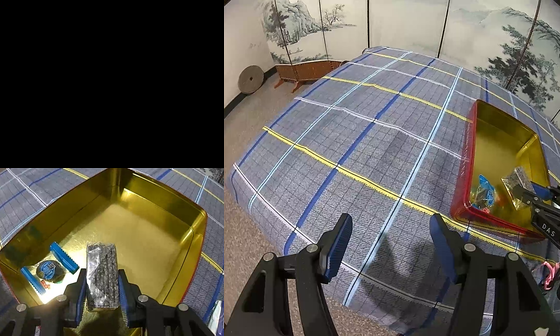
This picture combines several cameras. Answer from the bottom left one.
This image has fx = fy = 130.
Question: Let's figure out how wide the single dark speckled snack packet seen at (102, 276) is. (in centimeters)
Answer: The true width of the single dark speckled snack packet seen at (102, 276) is 2.6 cm.

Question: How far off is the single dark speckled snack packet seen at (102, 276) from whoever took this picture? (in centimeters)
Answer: From the lens, the single dark speckled snack packet seen at (102, 276) is about 10.5 cm away.

